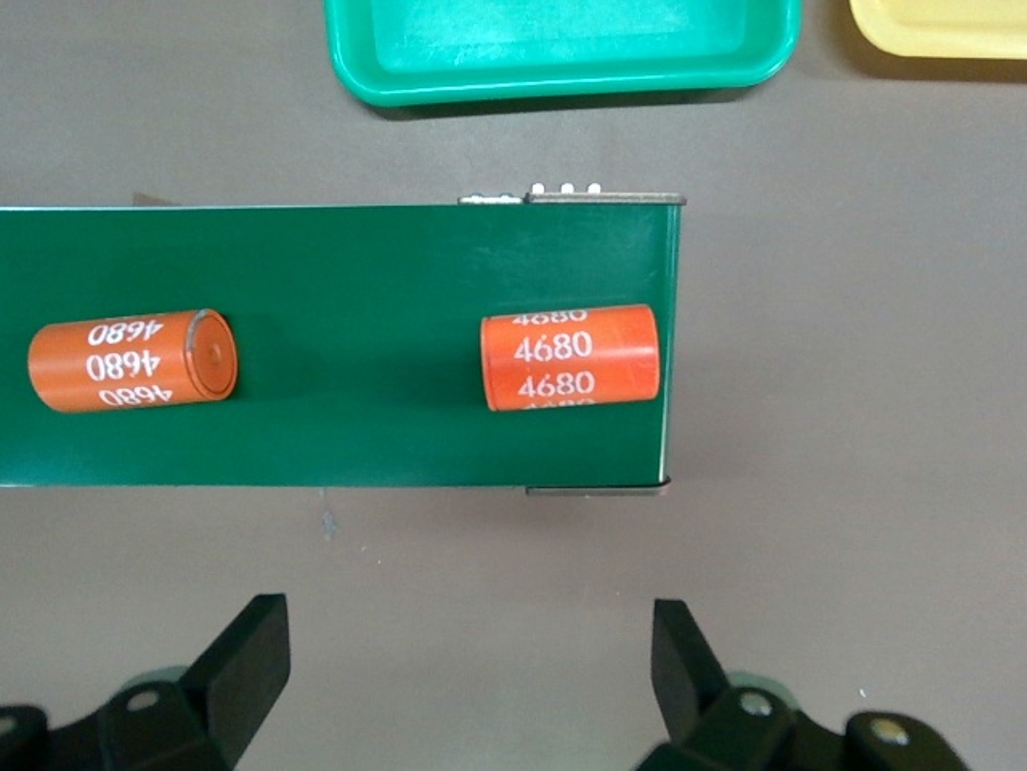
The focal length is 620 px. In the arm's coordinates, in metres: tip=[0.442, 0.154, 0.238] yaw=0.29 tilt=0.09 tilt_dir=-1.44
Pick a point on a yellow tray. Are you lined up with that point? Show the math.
Yellow tray: at (945, 26)
Spot straight below the gripper: (498, 433)
Gap right in the picture ≈ 0.246 m
Gap up in the picture ≈ 0.213 m
Picture right, in the arm's axes = (cos(yaw), sin(yaw)) = (cos(0.29), sin(0.29)) = (0.958, 0.286)
Picture up, in the arm's axes = (-sin(yaw), cos(yaw)) = (-0.286, 0.958)
Move = gap right × picture right + gap up × picture up = 0.246 × (0.958, 0.286) + 0.213 × (-0.286, 0.958) = (0.175, 0.274) m
Target = tip + move = (0.442, 0.154) + (0.175, 0.274) = (0.617, 0.428) m
Distance to move = √(0.175² + 0.274²) = 0.325 m
Lined up (within 0.02 m)? 0.325 ≥ 0.02, so no
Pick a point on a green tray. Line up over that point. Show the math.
Green tray: at (562, 48)
Spot straight below the gripper: (498, 433)
Gap right in the picture ≈ 0.038 m
Gap up in the picture ≈ 0.208 m
Picture right, in the arm's axes = (cos(yaw), sin(yaw)) = (cos(0.29), sin(0.29)) = (0.958, 0.286)
Picture up, in the arm's axes = (-sin(yaw), cos(yaw)) = (-0.286, 0.958)
Move = gap right × picture right + gap up × picture up = 0.038 × (0.958, 0.286) + 0.208 × (-0.286, 0.958) = (-0.023, 0.210) m
Target = tip + move = (0.442, 0.154) + (-0.023, 0.210) = (0.419, 0.364) m
Distance to move = √((-0.023)² + 0.210²) = 0.211 m
Lined up already (within 0.02 m)? 0.211 ≥ 0.02, so no
